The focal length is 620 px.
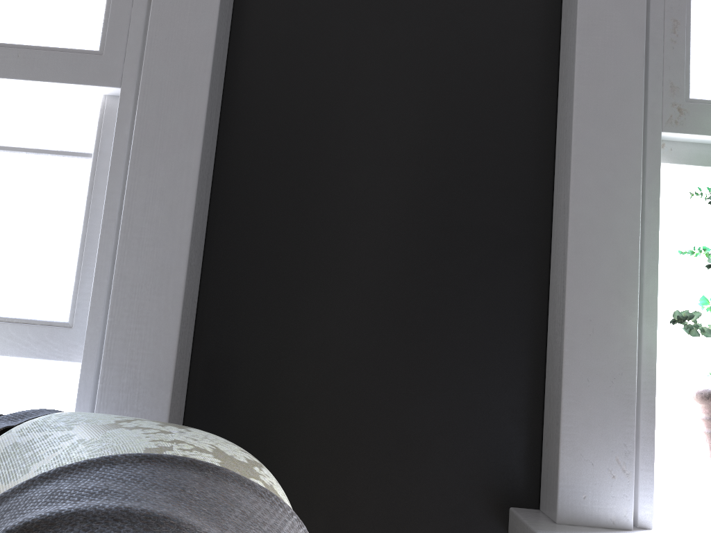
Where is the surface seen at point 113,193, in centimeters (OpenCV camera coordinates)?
(-62, -22, 157)

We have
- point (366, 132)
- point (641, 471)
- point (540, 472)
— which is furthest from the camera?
point (366, 132)

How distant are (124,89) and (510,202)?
3.51ft

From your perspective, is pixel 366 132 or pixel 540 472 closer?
pixel 540 472

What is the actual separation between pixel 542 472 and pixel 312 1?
143cm

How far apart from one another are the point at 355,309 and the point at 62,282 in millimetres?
778

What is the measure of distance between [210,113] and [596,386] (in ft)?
3.89

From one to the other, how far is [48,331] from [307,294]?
2.20 feet

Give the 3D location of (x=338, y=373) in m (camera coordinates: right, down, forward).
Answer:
(-0.04, 0.25, 1.62)

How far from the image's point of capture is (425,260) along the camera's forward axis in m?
1.66

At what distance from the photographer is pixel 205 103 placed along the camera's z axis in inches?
61.9

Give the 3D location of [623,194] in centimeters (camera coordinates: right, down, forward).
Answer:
(67, -21, 154)

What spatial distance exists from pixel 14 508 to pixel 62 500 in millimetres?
73

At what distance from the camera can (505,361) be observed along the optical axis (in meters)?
1.62

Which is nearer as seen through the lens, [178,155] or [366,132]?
[178,155]

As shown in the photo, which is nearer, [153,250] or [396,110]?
[153,250]

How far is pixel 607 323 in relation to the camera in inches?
58.9

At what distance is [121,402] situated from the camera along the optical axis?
147 cm

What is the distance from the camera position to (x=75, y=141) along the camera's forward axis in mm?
1674

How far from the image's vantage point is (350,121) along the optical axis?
1.71 metres

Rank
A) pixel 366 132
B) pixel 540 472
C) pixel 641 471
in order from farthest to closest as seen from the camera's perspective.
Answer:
pixel 366 132 > pixel 540 472 > pixel 641 471

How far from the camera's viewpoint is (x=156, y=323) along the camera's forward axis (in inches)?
59.0

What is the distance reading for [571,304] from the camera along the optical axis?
1.50 m
